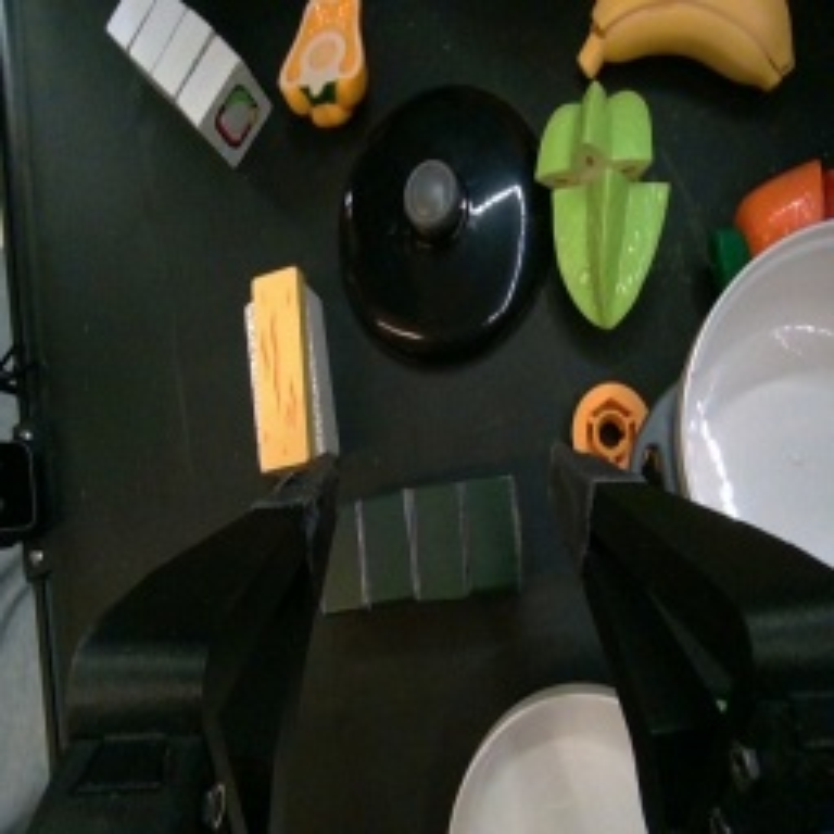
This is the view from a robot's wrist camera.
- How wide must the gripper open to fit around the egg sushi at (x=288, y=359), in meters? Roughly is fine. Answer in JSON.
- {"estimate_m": 0.04}
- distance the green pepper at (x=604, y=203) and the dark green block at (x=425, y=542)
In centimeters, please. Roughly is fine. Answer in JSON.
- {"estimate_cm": 14}
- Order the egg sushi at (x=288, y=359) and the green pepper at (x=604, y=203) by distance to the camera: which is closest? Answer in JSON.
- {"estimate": "green pepper"}
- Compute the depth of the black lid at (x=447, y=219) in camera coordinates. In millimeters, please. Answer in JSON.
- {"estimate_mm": 253}
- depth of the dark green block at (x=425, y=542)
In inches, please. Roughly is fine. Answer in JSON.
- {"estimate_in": 9}
